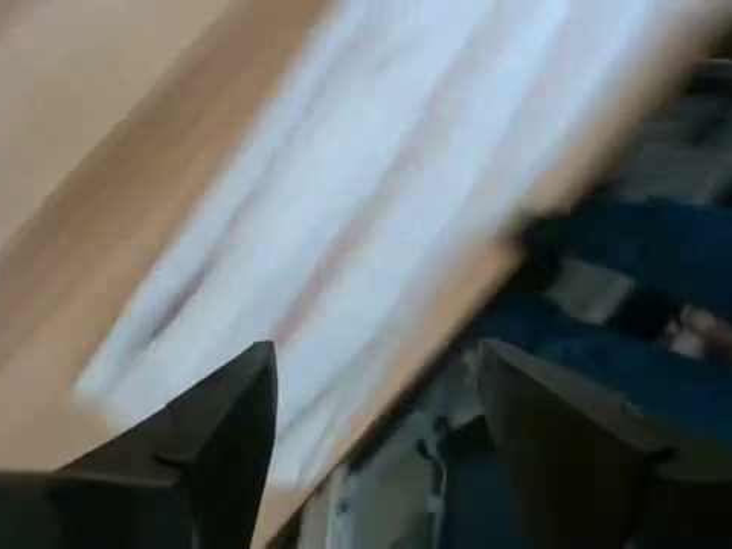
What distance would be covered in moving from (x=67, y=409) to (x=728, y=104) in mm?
347

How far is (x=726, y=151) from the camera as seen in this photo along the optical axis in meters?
0.269

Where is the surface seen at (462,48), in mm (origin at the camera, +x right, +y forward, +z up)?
(39, 203, 92)

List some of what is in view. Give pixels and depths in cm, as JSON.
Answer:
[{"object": "towel", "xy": [357, 199], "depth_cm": 20.3}]

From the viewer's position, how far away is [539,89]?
0.234 meters

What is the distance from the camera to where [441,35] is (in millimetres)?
196

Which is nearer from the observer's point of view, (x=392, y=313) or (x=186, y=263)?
(x=186, y=263)

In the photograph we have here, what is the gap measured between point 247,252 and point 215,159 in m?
0.037

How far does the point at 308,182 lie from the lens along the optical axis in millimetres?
189

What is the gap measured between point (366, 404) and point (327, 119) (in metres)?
0.143

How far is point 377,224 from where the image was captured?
21.3cm

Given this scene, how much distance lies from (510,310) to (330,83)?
163mm

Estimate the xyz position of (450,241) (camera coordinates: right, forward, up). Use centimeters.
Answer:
(4.0, 24.0, 1.6)

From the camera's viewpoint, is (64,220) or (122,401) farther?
(122,401)

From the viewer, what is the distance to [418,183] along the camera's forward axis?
0.216 meters

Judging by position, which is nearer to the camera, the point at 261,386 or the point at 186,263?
the point at 261,386

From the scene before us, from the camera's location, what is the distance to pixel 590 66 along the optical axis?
246 millimetres

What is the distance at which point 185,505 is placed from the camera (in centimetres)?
5.6
